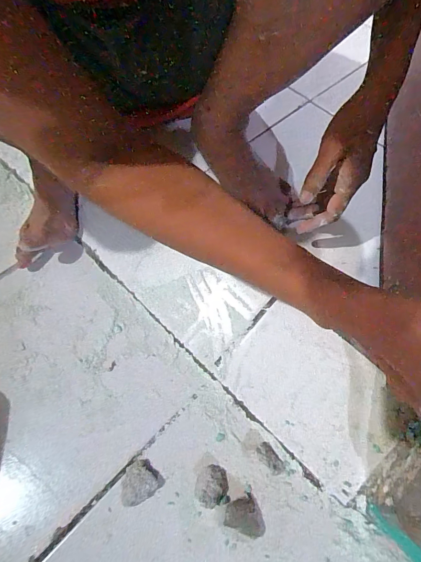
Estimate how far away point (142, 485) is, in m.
0.318
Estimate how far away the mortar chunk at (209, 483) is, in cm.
32.4
